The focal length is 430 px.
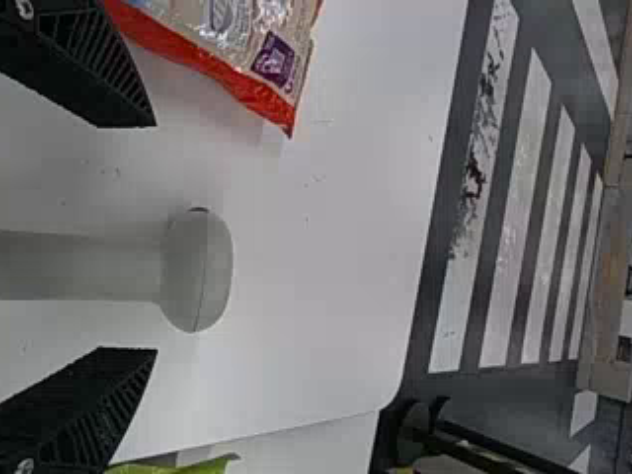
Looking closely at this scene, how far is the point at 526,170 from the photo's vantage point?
10.303 ft

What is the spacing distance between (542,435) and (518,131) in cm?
319.3

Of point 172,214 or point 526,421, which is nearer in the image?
point 172,214

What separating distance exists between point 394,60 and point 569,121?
4223 mm

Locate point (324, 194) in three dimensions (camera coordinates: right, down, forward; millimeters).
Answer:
(8, -38, 381)

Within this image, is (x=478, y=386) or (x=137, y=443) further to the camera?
(x=478, y=386)

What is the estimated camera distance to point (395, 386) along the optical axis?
0.508 metres

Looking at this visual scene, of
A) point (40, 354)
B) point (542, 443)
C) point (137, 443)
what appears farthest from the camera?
point (542, 443)

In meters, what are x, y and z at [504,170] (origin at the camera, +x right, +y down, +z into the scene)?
(1.224, -0.431, 2.801)

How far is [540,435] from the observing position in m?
4.244

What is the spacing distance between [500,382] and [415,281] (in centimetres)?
311.5

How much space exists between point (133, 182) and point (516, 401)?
395.4 cm

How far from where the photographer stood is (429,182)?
0.522m

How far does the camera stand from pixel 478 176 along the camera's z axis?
2.504 meters

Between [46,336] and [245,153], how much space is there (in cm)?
17.1

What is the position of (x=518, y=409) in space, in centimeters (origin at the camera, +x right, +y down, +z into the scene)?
(169.3, 145.0, 360.7)

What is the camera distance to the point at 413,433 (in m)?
2.102

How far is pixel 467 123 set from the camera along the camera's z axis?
7.591 feet

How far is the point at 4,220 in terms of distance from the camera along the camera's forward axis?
0.681ft

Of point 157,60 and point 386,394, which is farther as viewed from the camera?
point 386,394

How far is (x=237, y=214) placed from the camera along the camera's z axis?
0.312 metres

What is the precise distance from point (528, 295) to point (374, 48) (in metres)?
3.534

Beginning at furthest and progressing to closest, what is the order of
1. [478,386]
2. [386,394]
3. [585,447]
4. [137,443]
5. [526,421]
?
[585,447] > [526,421] > [478,386] > [386,394] > [137,443]
